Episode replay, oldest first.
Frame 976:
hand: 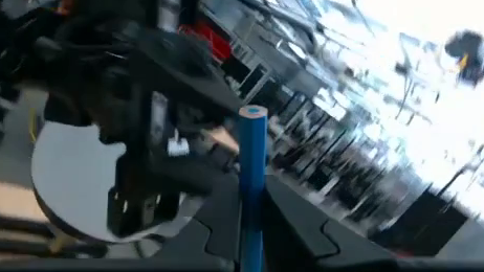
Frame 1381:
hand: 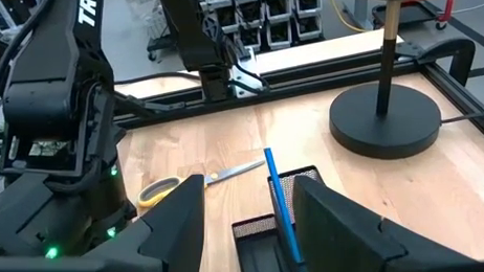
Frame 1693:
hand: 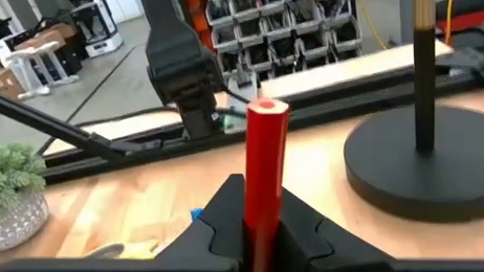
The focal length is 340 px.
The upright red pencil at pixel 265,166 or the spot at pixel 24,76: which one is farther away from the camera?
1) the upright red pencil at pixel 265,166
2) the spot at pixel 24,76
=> 2) the spot at pixel 24,76
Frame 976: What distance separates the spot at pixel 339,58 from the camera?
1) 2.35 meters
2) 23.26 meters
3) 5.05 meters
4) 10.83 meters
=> 3) 5.05 meters
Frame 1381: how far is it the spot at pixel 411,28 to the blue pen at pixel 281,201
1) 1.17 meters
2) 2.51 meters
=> 2) 2.51 meters
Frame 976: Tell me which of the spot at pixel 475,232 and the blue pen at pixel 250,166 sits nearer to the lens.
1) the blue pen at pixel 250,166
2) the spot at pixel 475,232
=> 1) the blue pen at pixel 250,166
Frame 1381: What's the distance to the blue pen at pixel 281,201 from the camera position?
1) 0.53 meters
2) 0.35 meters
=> 2) 0.35 meters
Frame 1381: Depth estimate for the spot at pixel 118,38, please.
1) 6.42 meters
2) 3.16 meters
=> 2) 3.16 meters
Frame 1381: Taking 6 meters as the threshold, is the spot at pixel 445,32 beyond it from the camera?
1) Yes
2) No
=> 2) No
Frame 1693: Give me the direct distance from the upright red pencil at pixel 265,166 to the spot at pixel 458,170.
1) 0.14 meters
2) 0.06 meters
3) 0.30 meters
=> 3) 0.30 meters
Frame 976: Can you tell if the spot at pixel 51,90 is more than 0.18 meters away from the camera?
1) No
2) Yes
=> 2) Yes
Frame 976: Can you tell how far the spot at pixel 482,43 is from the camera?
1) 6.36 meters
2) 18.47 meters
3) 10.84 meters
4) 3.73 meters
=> 4) 3.73 meters
